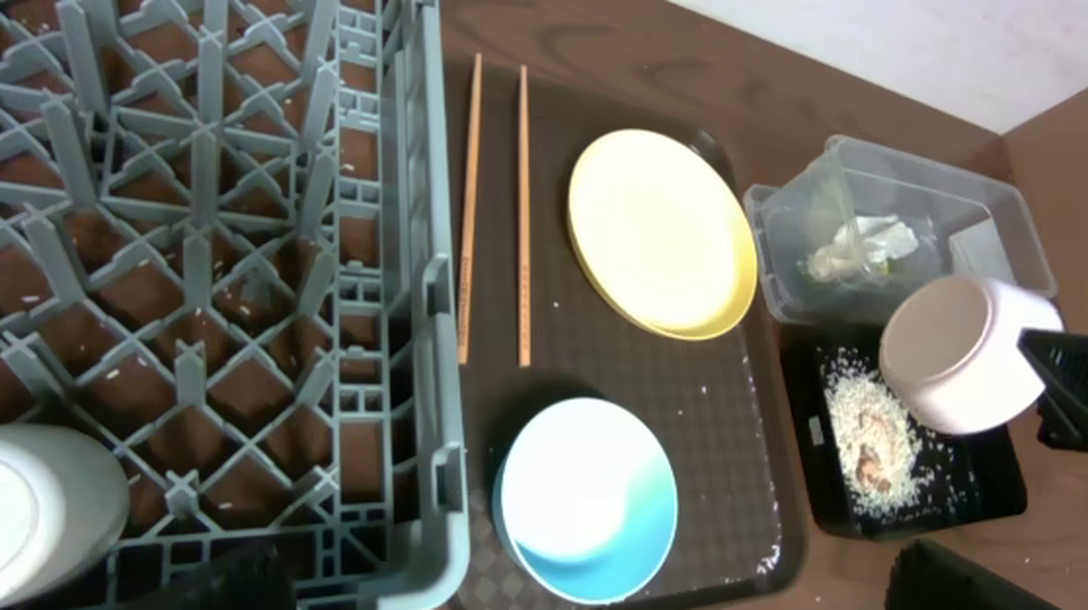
<question>which is tinier in reality, the white cup at x=960, y=377 or the yellow plate at x=658, y=221?</question>
<answer>The white cup</answer>
<question>Should the light blue bowl at x=583, y=484 go down or up in the frame in order to reach the grey dish rack at x=246, y=285?</question>
<answer>Up</answer>
<question>is the white cup at x=960, y=377 down or up from the grey dish rack at x=246, y=285 in the photo? one word answer</question>
<answer>Down</answer>
<question>If the robot picked up the yellow plate at x=658, y=221, would it need to carry it left or right to reach the grey dish rack at x=246, y=285?</question>
<answer>Left</answer>
<question>On the image's horizontal axis, does the yellow plate at x=658, y=221 fall left or right of the white cup at x=960, y=377?</question>
<answer>Left</answer>
<question>Which way across the photo must the grey dish rack at x=246, y=285 be dragged so that it reaches the light blue bowl at x=583, y=484? Answer right or left.</question>
<answer>Right</answer>
